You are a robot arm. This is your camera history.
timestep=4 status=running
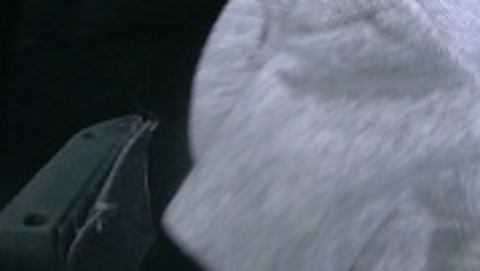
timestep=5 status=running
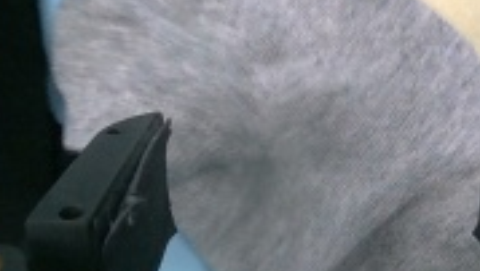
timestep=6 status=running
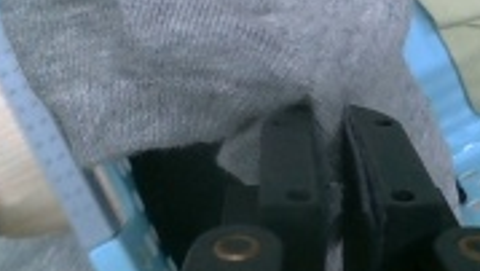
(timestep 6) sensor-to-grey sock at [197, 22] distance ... 10.3 cm
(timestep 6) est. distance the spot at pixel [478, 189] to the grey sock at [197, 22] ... 18.2 cm
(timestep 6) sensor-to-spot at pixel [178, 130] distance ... 12.0 cm
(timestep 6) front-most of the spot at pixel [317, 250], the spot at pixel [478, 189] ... the spot at pixel [317, 250]
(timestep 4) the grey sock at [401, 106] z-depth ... 14.2 cm
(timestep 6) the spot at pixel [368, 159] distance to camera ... 9.0 cm
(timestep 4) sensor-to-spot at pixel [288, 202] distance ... 14.0 cm
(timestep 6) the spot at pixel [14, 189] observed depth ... 26.1 cm
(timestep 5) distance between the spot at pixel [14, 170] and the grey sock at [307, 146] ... 6.3 cm
